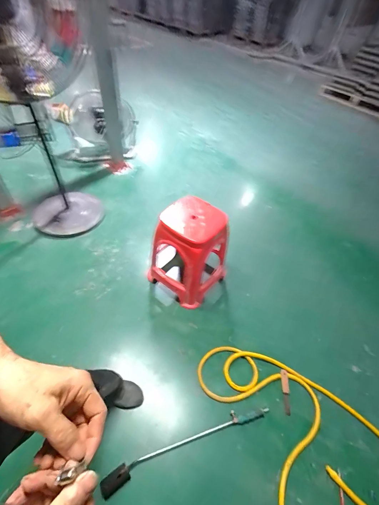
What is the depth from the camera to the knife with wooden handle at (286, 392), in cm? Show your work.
Edges: (283, 369), (288, 415)
Actual size across the view ≈ 20.8 cm
Size in the image = sqrt((288 - 283)^2 + (415 - 369)^2) = 46 px
Focal length ≈ 260 px
Distance from the camera = focal length * actual size / size in the image = 260 * 20.8 / 46 = 117.6 cm
